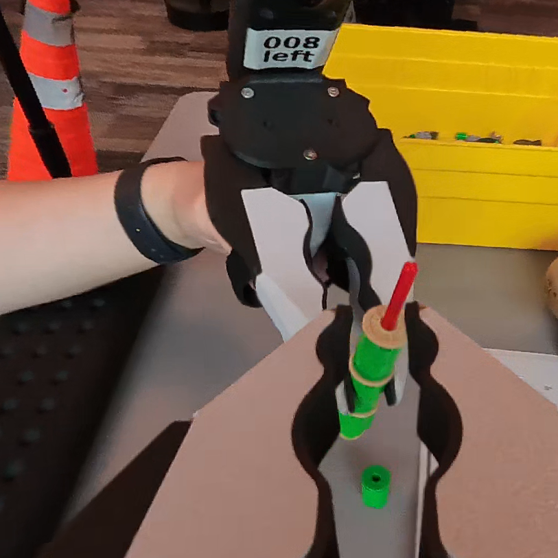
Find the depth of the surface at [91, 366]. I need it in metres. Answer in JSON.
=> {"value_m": 0.372}
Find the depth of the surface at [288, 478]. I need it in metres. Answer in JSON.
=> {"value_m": 0.081}
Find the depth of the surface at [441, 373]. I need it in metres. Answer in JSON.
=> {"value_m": 0.100}
